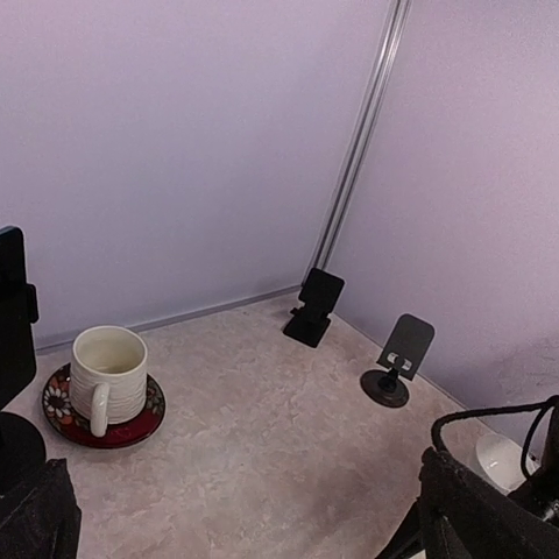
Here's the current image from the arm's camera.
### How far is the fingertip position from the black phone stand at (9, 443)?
0.415 m

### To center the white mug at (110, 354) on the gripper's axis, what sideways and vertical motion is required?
Left 0.168 m, then down 0.219 m

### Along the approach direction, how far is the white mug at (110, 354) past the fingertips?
0.347 m

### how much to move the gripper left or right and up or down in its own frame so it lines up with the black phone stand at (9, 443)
Left 0.261 m, then down 0.247 m

